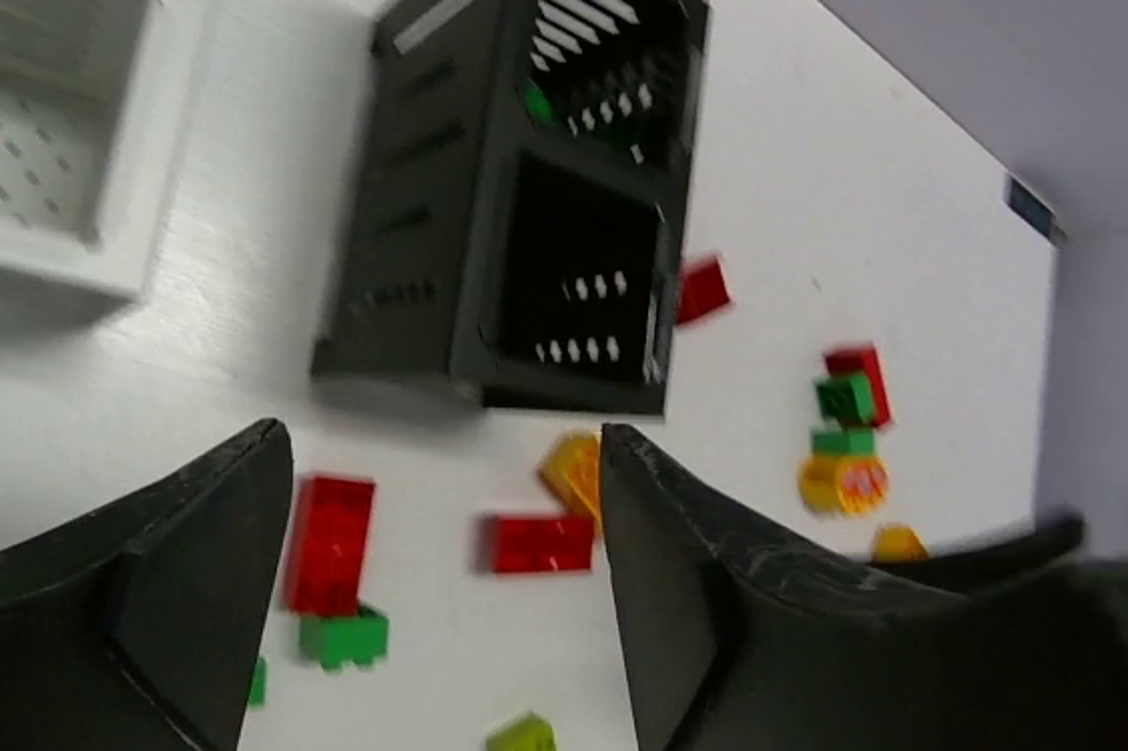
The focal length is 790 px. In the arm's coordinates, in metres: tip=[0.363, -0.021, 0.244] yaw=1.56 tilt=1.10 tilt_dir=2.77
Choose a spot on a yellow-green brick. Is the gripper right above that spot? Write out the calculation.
Yellow-green brick: at (522, 749)
Going straight down, the gripper lands at: (158, 432)
Error right in the image ≈ 0.186 m
Error up in the image ≈ -0.167 m
Image right, in the arm's axes = (cos(yaw), sin(yaw)) = (cos(1.56), sin(1.56)) = (0.011, 1.000)
Image up, in the arm's axes = (-sin(yaw), cos(yaw)) = (-1.000, 0.011)
Move = error right × image right + error up × image up = 0.186 × (0.011, 1.000) + (-0.167) × (-1.000, 0.011) = (0.169, 0.184) m
Goal = tip + move = (0.363, -0.021) + (0.169, 0.184) = (0.532, 0.163) m
Distance to move = √(0.169² + 0.184²) = 0.250 m
Lined up (within 0.02 m)? 0.250 ≥ 0.02, so no
